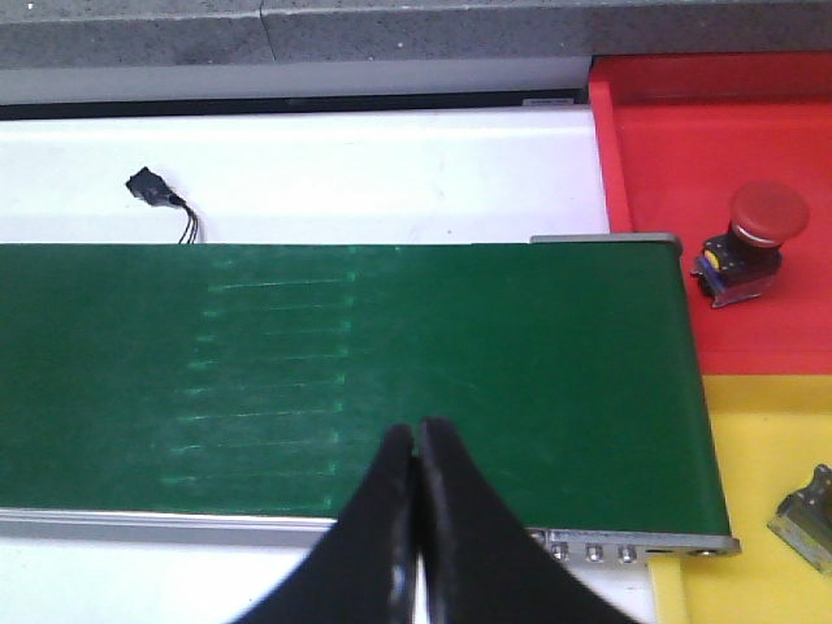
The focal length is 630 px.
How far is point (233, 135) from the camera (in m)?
0.490
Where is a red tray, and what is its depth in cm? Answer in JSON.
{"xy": [697, 126], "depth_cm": 45.4}
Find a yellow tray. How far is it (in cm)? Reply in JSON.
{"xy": [772, 419], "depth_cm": 34.4}
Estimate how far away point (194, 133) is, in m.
0.494
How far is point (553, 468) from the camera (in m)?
0.279
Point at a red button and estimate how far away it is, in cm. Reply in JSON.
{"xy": [770, 213], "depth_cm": 32.6}
